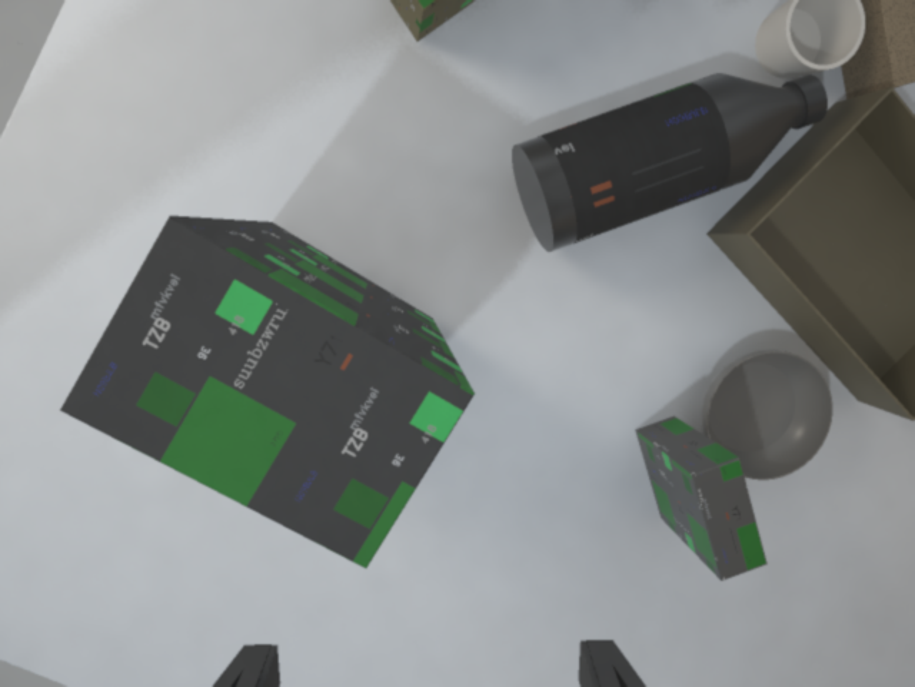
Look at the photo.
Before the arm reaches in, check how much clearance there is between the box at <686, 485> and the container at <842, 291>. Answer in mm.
102 millimetres.
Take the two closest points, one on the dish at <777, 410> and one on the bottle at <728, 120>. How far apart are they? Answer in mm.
112 millimetres.
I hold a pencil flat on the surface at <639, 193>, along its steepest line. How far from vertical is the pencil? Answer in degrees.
60°.
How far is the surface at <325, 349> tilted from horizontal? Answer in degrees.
0°.
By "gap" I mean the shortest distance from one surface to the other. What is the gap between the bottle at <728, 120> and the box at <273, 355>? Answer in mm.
83 millimetres.
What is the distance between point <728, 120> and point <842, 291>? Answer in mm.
175 millimetres.
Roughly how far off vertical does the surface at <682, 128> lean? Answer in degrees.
73°.
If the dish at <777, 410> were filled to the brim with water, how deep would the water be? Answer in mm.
24 millimetres.
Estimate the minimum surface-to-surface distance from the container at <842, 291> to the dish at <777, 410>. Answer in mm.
14 millimetres.
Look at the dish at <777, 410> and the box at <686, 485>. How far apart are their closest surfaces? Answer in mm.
10 millimetres.
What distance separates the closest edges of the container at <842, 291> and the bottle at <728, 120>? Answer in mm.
11 millimetres.
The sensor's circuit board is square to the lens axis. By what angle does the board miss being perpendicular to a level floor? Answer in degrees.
79°.
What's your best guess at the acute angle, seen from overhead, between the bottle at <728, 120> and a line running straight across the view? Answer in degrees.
19°.
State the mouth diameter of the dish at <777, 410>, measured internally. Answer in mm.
88 millimetres.
